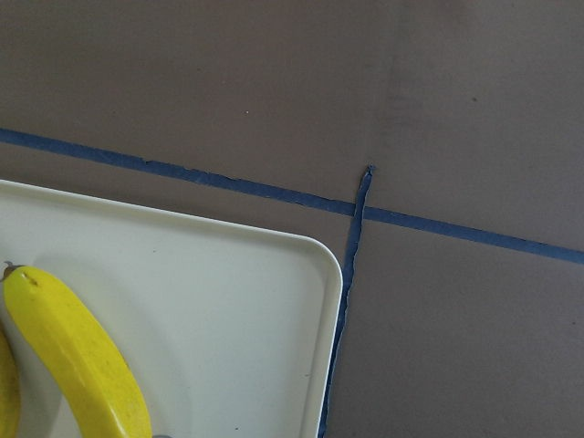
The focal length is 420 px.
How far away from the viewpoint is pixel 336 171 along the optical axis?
0.332 m

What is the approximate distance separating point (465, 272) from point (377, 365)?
101 mm

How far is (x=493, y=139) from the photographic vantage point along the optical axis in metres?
0.349

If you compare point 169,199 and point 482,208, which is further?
point 482,208

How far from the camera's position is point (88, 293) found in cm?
30.4

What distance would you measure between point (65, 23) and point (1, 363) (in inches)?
9.84

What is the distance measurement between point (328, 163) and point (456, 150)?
10.7 centimetres

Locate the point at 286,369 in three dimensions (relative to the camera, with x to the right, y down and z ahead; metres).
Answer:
(-0.005, 0.109, 0.312)

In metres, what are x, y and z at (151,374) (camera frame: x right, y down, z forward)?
(-0.100, 0.109, 0.303)

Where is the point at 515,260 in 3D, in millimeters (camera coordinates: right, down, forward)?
(179, 31, 342)

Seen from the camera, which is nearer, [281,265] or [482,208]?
[281,265]

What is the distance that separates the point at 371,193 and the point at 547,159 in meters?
0.154

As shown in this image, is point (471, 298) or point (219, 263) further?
point (471, 298)

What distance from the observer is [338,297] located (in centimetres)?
31.4

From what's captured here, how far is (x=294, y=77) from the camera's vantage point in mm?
335

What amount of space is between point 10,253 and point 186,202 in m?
0.128

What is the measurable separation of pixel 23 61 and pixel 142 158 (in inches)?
4.49

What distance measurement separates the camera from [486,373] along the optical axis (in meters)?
0.331

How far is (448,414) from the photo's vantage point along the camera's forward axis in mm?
325

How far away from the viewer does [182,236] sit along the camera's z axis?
1.027ft

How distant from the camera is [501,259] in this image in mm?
341
